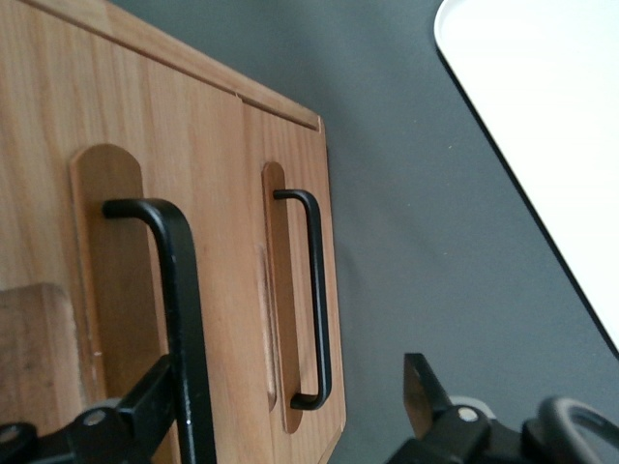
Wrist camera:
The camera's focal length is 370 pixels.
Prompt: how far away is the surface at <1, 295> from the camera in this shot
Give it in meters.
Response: 0.12 m

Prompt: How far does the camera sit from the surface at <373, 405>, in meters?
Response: 0.41 m

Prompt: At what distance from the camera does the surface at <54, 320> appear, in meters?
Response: 0.13 m

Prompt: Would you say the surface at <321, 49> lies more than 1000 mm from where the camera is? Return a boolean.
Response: false

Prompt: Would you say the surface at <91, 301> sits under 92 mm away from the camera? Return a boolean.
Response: false

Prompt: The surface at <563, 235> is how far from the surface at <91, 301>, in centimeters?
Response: 36 cm

